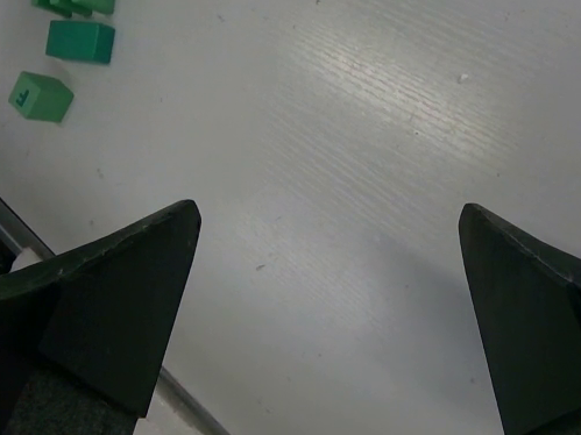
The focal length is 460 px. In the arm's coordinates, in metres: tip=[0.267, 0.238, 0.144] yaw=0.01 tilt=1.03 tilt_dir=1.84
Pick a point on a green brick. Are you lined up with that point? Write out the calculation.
Green brick: at (40, 97)
Spot straight below the gripper: (422, 209)
Error right in the picture ≈ -0.296 m
Error up in the picture ≈ 0.085 m
Picture right, in the arm's axes = (cos(yaw), sin(yaw)) = (cos(0.01), sin(0.01)) = (1.000, 0.010)
Picture up, in the arm's axes = (-sin(yaw), cos(yaw)) = (-0.010, 1.000)
Move = error right × picture right + error up × picture up = -0.296 × (1.000, 0.010) + 0.085 × (-0.010, 1.000) = (-0.297, 0.082) m
Target = tip + move = (0.267, 0.238) + (-0.297, 0.082) = (-0.030, 0.320) m
Distance to move = √((-0.297)² + 0.082²) = 0.308 m
Lined up (within 0.02 m)? 0.308 ≥ 0.02, so no
